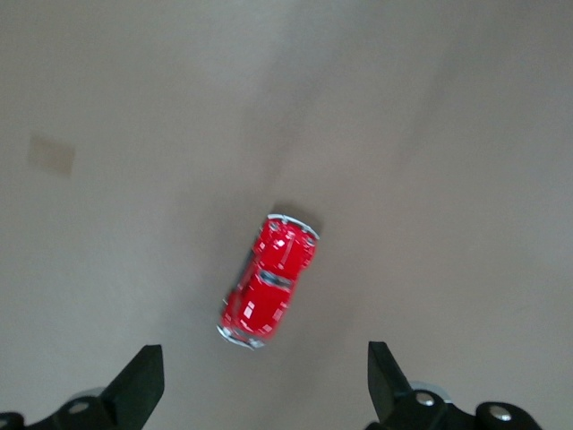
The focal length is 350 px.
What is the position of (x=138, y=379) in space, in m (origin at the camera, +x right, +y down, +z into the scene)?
(-0.055, 0.059, 0.126)

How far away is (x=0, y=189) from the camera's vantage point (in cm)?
24.5

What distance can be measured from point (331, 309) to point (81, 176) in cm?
22.3

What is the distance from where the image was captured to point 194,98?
0.242m

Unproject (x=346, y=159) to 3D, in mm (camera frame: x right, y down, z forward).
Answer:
(44, -46, 266)

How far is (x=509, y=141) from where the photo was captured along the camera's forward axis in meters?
0.276

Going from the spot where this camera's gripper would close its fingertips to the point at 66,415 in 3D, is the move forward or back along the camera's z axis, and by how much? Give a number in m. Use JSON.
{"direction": "back", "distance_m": 0.064}

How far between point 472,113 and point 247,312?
9.10 inches

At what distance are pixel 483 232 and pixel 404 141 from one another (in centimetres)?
11.1

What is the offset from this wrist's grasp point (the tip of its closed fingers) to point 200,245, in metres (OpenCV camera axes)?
(-0.059, -0.041, 0.109)

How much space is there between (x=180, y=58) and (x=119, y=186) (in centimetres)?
10.1

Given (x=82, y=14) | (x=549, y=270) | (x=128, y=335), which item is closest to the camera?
(x=82, y=14)

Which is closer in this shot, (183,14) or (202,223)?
(183,14)

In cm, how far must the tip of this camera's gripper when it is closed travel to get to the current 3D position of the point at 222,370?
16.8

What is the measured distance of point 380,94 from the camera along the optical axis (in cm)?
25.5

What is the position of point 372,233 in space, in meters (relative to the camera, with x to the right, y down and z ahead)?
(0.068, 0.012, 0.286)

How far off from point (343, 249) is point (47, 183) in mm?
228

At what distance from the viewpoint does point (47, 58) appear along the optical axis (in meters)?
0.226

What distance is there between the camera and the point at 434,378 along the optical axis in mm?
336

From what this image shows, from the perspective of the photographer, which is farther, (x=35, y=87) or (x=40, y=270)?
(x=40, y=270)

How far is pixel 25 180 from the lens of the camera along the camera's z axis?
245mm

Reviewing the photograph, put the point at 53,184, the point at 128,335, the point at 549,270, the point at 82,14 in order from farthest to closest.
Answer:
the point at 549,270 → the point at 128,335 → the point at 53,184 → the point at 82,14

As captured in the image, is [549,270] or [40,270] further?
[549,270]

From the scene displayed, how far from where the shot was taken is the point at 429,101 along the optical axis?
26.0 centimetres

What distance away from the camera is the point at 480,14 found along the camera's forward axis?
247 mm

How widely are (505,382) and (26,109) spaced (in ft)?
1.564

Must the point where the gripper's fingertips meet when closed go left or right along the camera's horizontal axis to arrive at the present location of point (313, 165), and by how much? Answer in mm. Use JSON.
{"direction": "right", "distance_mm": 29}
